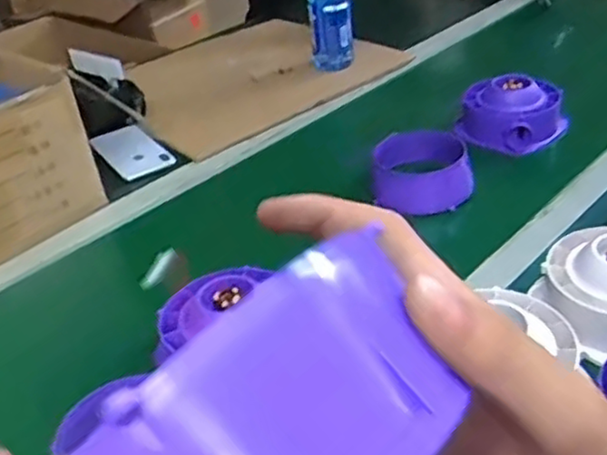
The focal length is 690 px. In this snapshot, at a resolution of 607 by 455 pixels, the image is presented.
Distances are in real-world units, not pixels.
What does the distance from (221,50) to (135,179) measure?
0.419 meters

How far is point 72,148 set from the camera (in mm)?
826

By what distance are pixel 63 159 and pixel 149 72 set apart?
0.480 metres

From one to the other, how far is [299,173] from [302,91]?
1.057ft

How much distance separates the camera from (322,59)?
1.137 m

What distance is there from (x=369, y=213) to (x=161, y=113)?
3.571 feet

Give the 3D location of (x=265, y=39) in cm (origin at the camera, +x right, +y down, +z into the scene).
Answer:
(-6.9, -34.1, 125.7)

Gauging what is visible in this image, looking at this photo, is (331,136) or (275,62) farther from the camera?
(275,62)

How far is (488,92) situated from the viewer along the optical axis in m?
0.915

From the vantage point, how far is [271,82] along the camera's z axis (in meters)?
1.248

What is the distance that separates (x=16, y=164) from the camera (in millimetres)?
772

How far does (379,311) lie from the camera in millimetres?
182

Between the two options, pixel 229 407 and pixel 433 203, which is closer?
pixel 229 407

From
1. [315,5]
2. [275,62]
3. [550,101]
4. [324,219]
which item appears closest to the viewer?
[324,219]

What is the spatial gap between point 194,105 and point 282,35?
20.4 centimetres

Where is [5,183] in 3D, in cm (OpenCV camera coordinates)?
(-32.4, -4.8, 77.2)

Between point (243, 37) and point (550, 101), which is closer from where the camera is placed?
point (550, 101)

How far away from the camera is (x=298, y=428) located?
6.61 inches

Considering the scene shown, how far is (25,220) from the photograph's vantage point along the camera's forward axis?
809 mm

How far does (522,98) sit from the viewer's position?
89.8 cm

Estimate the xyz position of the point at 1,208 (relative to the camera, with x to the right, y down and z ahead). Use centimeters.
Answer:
(-33.2, -2.1, 77.9)

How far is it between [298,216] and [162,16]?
8.063 feet

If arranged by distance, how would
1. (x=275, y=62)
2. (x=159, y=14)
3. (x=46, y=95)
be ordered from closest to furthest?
(x=46, y=95) → (x=275, y=62) → (x=159, y=14)
